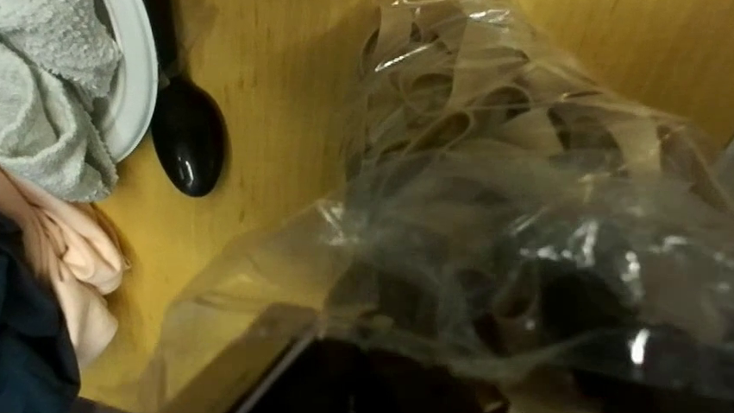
> Give a pixel on a black spoon, and its distance along the optical axis in inches.
(189, 134), 12 inches
> At what distance from the camera does the point at (272, 222) appear? Round it.
13 inches.
> Guess how far the point at (88, 24) is from the lens. Round it.
10 inches.
> Locate the white plate and estimate the distance from the camera (inches).
(133, 57), 11 inches
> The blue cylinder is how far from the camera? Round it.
Not visible.
